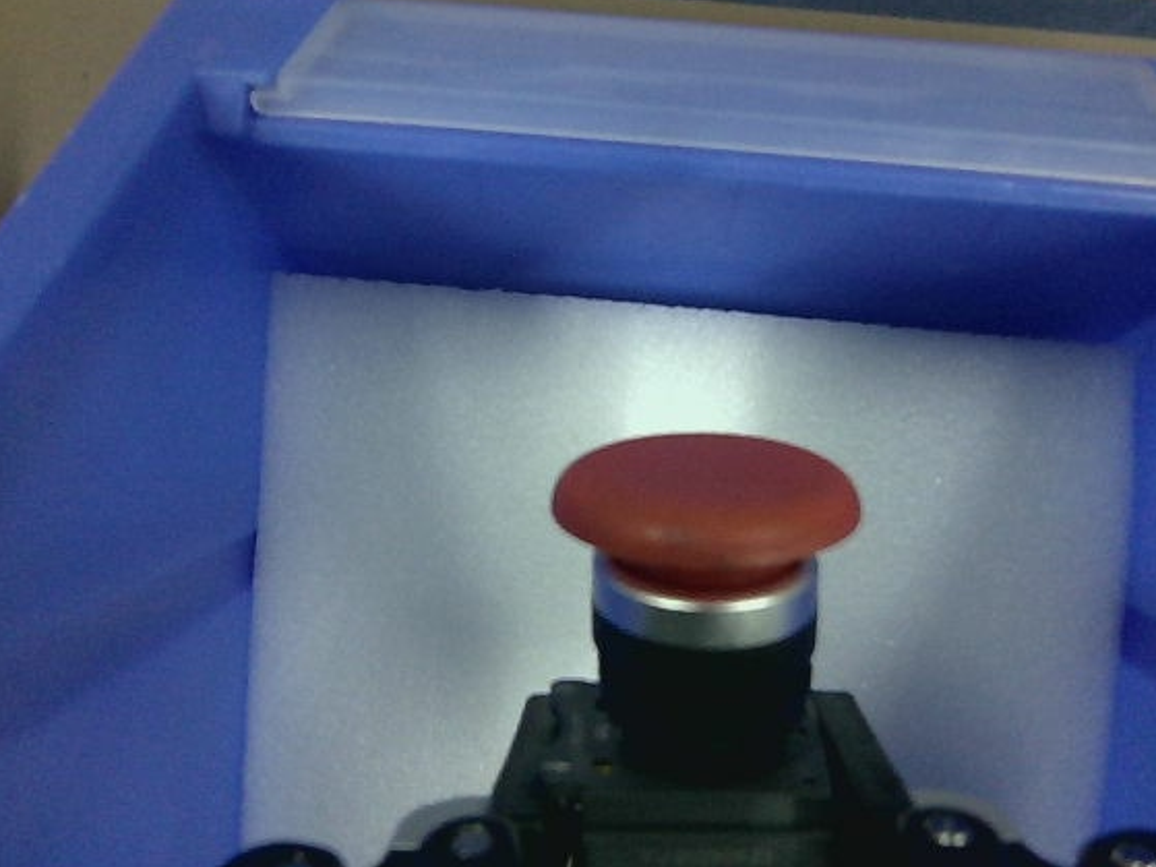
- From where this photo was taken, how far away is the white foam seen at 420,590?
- approximately 0.197 m
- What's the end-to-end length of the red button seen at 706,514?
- approximately 0.043 m
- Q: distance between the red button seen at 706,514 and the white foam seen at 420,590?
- approximately 0.090 m
